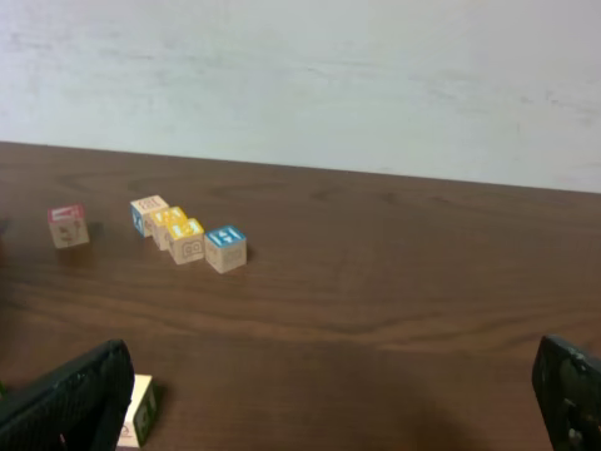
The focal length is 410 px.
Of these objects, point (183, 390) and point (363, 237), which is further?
point (363, 237)

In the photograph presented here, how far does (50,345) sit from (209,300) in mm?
118

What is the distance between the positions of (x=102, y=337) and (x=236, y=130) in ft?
1.193

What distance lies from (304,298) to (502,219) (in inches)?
12.19

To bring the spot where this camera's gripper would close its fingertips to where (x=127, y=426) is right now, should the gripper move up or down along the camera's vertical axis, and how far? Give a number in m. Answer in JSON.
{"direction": "down", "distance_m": 0.080}

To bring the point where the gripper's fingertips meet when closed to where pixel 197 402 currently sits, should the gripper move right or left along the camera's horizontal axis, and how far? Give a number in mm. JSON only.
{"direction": "left", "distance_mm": 73}

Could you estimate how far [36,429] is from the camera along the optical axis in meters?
0.069

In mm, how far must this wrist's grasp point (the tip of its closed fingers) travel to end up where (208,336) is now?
246

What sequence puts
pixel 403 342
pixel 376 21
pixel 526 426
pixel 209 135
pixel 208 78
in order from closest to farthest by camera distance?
1. pixel 526 426
2. pixel 403 342
3. pixel 376 21
4. pixel 208 78
5. pixel 209 135

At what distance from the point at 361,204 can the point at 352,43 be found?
21.2 centimetres

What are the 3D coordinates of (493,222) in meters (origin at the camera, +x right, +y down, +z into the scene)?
(0.249, -0.004, 0.508)

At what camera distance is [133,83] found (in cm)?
57.4

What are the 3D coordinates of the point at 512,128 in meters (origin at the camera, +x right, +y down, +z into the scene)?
(0.307, -0.140, 0.567)

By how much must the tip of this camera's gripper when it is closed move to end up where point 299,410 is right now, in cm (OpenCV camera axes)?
(-0.6, 8.8, 17.6)

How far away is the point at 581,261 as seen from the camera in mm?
445

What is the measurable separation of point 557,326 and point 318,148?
38.3cm

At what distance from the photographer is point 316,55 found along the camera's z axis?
538mm

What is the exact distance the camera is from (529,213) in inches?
21.20

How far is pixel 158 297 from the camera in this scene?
14.08 inches

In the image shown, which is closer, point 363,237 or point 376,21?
point 363,237

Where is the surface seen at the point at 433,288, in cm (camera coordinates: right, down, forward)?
(13.0, 6.1, 38.8)

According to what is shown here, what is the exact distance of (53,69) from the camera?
573 millimetres

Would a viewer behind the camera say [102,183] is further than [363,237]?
Yes

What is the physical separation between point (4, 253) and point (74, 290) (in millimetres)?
98

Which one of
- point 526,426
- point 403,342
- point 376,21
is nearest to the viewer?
point 526,426

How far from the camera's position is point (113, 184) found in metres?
0.530

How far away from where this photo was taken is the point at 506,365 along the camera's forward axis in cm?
31.1
